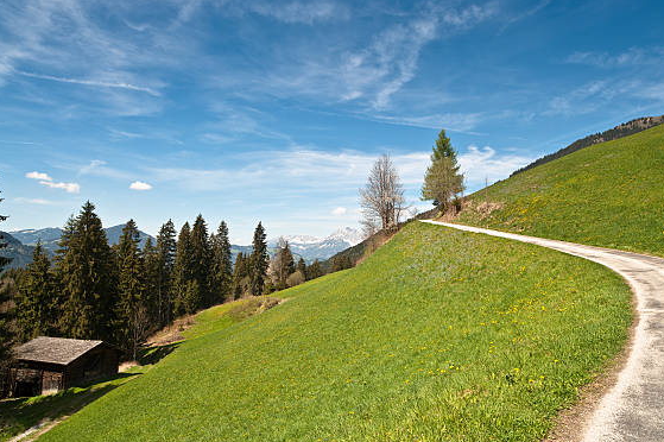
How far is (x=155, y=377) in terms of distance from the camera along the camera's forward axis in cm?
2978

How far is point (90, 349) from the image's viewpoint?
120 ft

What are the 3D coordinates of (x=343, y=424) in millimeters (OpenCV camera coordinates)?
(389, 6300, 9108)

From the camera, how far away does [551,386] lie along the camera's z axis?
237 inches

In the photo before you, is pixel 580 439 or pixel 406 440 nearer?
pixel 580 439

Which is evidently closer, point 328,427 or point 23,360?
point 328,427

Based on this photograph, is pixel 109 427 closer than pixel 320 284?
Yes

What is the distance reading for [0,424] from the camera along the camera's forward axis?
26.0 m

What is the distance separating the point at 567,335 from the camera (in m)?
8.36

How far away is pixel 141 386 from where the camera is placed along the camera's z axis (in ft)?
90.6

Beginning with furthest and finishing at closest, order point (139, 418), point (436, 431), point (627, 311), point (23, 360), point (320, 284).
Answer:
point (320, 284) → point (23, 360) → point (139, 418) → point (627, 311) → point (436, 431)

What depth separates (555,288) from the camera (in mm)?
13200

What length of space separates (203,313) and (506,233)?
2409 inches

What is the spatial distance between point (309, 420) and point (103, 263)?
4700 cm

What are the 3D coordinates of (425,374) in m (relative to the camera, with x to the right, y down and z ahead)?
(3.37, 5.49, 10.42)

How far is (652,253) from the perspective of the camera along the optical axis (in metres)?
16.4

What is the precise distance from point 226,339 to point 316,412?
28946 mm

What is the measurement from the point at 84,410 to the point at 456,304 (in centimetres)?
3341

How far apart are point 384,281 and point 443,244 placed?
253 inches

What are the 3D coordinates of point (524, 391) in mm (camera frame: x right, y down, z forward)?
(4095, 3623, 6147)

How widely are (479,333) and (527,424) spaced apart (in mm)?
7635

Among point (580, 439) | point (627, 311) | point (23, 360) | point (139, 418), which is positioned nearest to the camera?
point (580, 439)

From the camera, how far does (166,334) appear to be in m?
57.3
